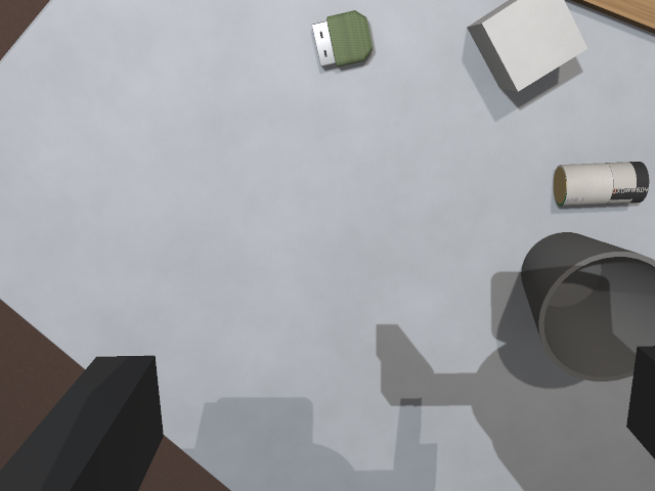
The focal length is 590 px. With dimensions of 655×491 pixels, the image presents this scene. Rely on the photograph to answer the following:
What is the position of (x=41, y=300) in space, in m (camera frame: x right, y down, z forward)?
(-0.202, 0.039, 0.422)

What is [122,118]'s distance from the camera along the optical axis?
0.382 metres

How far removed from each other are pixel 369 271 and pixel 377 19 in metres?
0.163

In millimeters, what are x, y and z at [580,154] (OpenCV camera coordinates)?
(164, -58, 379)

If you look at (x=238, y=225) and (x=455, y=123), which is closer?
(x=455, y=123)

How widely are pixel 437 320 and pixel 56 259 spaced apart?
26.9 cm

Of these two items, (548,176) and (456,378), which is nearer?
(548,176)

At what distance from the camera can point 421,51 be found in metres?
0.363

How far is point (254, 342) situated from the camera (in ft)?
1.399

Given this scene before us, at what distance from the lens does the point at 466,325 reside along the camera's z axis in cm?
41.7

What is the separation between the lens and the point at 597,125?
1.224 ft

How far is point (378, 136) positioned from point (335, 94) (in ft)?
0.125

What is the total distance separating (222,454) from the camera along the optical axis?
456 mm

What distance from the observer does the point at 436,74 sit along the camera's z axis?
0.367 metres

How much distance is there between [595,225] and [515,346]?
0.330 feet

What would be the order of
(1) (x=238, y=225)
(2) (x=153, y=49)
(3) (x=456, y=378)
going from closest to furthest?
(2) (x=153, y=49), (1) (x=238, y=225), (3) (x=456, y=378)

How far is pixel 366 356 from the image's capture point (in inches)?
16.82
